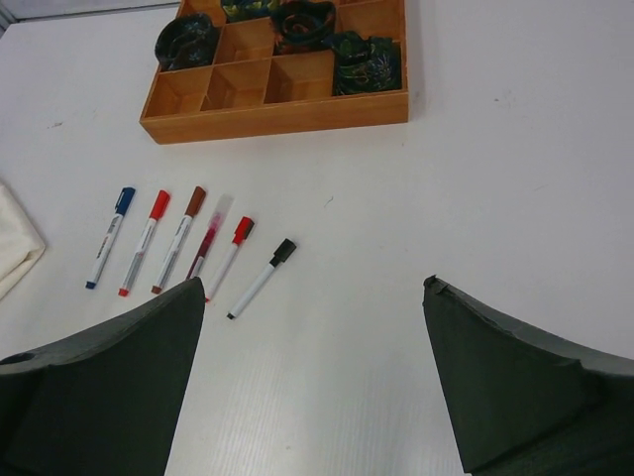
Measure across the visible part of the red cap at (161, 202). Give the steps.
Actual size ≈ 3.8 cm
Edge pixels: (154, 219), (166, 192)
Size in pixels = √((166 - 154)² + (219 - 192)²) = 30 px
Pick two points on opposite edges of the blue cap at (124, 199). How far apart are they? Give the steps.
Actual size ≈ 3.7 cm
Edge pixels: (119, 213), (130, 187)
Size in pixels = √((130 - 119)² + (213 - 187)²) = 28 px
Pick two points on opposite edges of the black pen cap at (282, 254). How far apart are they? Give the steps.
Actual size ≈ 3.2 cm
Edge pixels: (273, 265), (292, 242)
Size in pixels = √((292 - 273)² + (265 - 242)²) = 30 px
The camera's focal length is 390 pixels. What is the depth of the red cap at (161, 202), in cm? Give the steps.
Depth = focal length · actual size / size in pixels = 390 · 3.8 / 30 = 49.4 cm
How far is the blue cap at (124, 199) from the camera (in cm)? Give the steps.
Depth = focal length · actual size / size in pixels = 390 · 3.7 / 28 = 51.5 cm
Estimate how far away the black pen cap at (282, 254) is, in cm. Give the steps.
Depth = focal length · actual size / size in pixels = 390 · 3.2 / 30 = 41.6 cm
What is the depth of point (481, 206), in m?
0.402
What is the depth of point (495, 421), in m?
0.090
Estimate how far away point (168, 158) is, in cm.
52.6
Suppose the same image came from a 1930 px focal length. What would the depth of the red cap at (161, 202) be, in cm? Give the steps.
Depth = focal length · actual size / size in pixels = 1930 · 3.8 / 30 = 244.5 cm
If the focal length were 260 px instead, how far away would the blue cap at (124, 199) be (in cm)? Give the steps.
Depth = focal length · actual size / size in pixels = 260 · 3.7 / 28 = 34.4 cm
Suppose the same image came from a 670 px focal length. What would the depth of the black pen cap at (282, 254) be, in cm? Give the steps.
Depth = focal length · actual size / size in pixels = 670 · 3.2 / 30 = 71.5 cm
